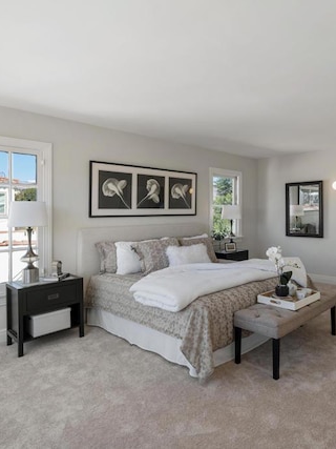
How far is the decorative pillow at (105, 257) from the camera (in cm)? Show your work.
Opposite edges: (104, 241), (106, 273)
True size ~ 39.2 cm
Size in pixels = sqrt((106 - 104)**2 + (273 - 241)**2) = 32 px
Focal length ~ 330 px
Depth = focal length * true size / size in pixels = 330 * 39.2 / 32 = 404.3 cm
